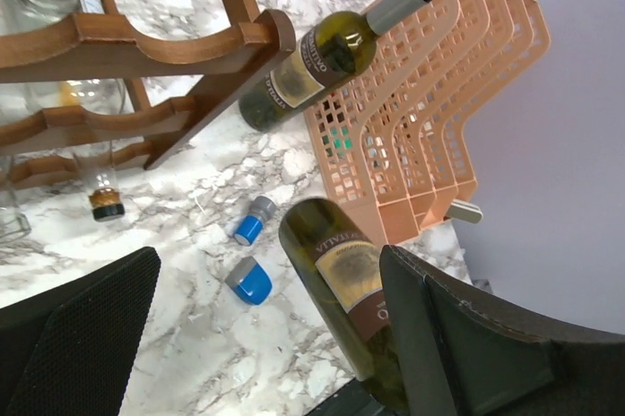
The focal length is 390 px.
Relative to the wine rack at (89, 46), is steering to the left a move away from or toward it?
toward
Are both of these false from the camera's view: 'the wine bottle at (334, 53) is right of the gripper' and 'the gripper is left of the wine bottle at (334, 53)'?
no
